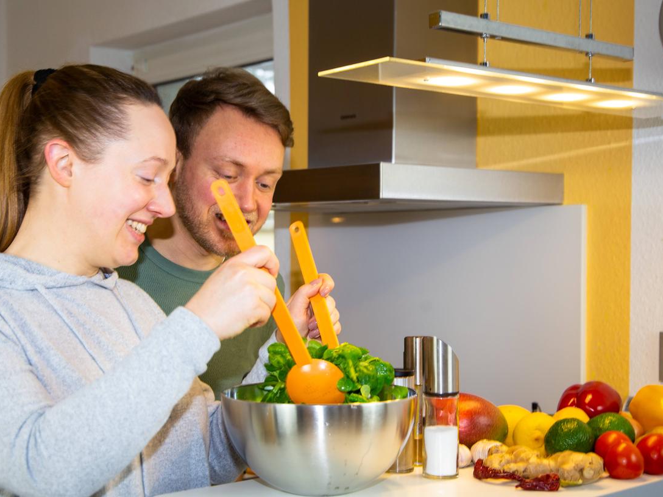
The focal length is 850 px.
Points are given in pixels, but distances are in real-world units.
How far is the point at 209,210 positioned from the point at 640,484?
0.90 m

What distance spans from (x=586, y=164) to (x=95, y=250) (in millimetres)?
1197

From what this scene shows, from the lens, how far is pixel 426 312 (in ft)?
7.23

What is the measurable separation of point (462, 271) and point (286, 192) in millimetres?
527

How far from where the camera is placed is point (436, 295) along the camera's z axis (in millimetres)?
2176

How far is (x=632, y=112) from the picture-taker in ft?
5.23

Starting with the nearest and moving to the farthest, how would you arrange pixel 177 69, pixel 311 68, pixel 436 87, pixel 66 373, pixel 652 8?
pixel 66 373, pixel 436 87, pixel 652 8, pixel 311 68, pixel 177 69

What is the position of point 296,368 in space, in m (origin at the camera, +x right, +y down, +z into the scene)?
(-0.04, 0.14, 1.02)

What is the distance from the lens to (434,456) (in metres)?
1.14

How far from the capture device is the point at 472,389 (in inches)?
81.9

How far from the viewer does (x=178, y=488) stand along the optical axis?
1162mm

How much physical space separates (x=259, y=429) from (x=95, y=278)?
13.3 inches

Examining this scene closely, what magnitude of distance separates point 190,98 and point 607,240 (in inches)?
36.6

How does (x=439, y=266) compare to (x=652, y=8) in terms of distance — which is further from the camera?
(x=439, y=266)

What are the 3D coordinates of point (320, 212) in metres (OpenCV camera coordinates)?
(-0.03, -0.10, 2.39)

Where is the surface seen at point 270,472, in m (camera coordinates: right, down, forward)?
(-0.07, 0.27, 1.01)

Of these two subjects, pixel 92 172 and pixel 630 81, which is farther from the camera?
pixel 630 81

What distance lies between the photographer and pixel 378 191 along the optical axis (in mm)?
1567

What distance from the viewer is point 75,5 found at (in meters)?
3.34

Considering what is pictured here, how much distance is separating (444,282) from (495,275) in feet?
0.52

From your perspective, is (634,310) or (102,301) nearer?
(102,301)

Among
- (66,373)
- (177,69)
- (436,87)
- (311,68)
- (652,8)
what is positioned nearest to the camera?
(66,373)

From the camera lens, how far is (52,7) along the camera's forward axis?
135 inches
